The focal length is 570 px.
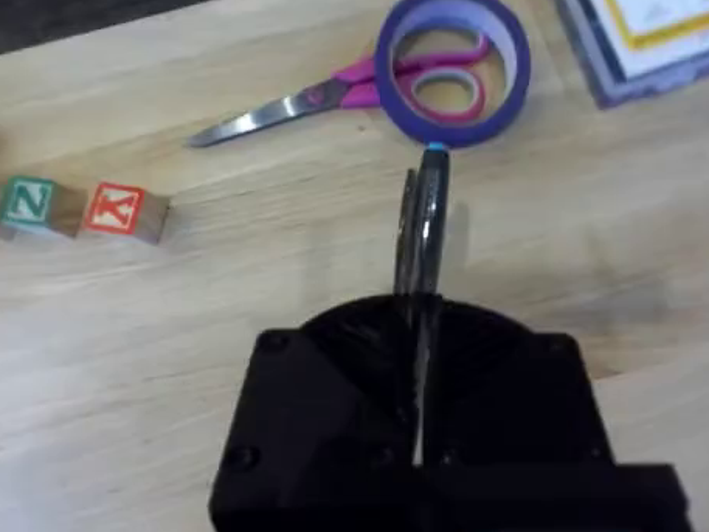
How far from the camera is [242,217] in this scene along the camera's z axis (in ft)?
1.23

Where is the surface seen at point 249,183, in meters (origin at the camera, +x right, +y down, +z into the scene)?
(-0.068, -0.054, 0.378)

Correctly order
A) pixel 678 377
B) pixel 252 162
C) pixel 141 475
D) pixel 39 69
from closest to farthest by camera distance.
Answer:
pixel 678 377, pixel 141 475, pixel 252 162, pixel 39 69

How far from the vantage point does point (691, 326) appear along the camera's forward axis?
1.077 feet

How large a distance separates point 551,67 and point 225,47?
8.73 inches

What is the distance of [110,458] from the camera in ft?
1.16

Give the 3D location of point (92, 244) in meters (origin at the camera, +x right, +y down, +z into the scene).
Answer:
(-0.167, -0.014, 0.383)

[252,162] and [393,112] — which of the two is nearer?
[393,112]

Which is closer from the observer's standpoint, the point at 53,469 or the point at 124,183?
the point at 53,469

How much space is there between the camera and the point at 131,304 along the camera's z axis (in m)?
0.37

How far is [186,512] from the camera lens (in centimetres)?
34.3

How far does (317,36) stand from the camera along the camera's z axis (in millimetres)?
391

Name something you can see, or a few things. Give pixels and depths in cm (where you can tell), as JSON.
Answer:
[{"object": "purple tape roll", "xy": [455, 64], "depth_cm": 36.7}, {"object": "slim dark pen", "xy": [424, 219]}]

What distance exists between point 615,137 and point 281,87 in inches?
8.80

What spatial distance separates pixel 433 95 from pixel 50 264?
26.9 cm

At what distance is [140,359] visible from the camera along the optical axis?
36.4cm

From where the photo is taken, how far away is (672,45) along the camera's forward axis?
32.0cm

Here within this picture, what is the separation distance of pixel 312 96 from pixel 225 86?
6.4 centimetres
